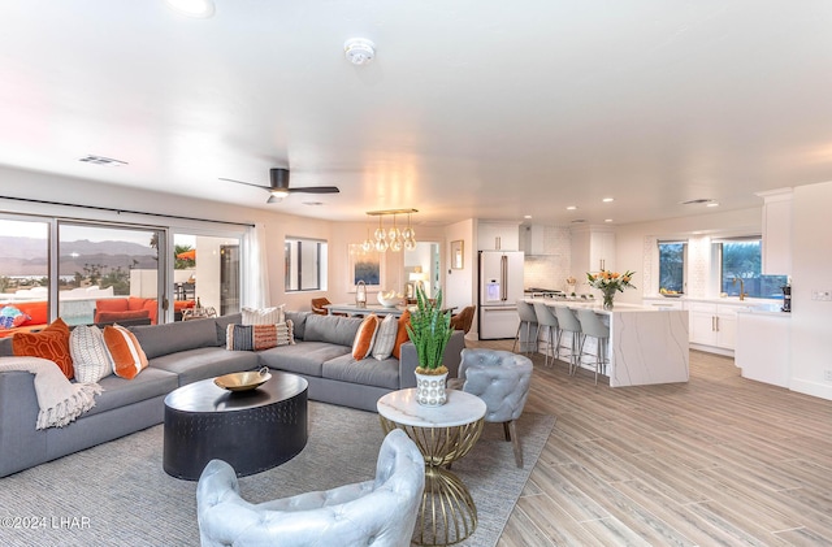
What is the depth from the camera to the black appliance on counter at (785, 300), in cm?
531.6
